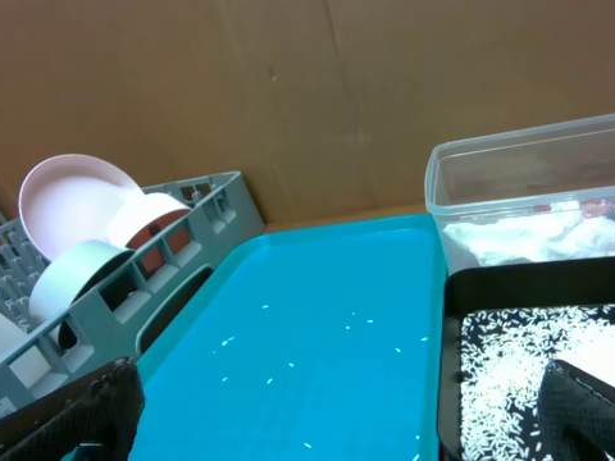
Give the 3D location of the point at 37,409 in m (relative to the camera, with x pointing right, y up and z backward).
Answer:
(-0.044, -0.029, -0.071)

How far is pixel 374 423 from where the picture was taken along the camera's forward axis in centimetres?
29.6

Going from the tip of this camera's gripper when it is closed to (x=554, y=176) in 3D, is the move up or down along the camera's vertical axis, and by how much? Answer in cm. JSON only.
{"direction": "up", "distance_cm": 9.8}

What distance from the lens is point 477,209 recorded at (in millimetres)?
351

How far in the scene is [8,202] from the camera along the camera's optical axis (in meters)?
0.933

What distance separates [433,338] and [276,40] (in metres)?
0.443

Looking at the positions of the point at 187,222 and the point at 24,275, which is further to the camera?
the point at 24,275

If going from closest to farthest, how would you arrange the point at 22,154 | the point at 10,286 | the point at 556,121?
the point at 556,121
the point at 10,286
the point at 22,154

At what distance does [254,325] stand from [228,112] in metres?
0.353

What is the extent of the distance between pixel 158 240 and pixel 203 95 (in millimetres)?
267

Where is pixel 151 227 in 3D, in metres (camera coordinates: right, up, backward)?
(-0.201, 0.004, -0.556)

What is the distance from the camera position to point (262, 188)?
700mm

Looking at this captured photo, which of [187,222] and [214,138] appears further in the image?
[214,138]

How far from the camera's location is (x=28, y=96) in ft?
2.513

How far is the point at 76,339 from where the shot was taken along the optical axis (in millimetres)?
402

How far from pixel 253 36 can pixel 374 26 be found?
0.558 ft

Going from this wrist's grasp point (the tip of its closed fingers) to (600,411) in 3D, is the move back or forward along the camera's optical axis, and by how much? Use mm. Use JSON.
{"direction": "back", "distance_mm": 25}

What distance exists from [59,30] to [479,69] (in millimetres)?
637

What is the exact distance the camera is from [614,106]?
0.479 meters

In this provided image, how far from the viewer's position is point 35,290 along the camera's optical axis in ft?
1.461

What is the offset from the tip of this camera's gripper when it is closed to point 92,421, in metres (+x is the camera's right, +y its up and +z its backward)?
(-0.047, -0.002, 0.014)

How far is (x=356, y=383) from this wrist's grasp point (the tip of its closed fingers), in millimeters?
257

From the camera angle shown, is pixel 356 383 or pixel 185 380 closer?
pixel 356 383

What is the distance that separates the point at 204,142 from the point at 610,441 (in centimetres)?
68.5

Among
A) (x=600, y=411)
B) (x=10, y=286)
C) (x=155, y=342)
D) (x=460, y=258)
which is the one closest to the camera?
(x=600, y=411)

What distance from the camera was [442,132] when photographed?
1.841 ft

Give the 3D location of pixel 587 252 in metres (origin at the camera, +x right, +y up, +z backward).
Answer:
(0.244, -0.020, -0.343)
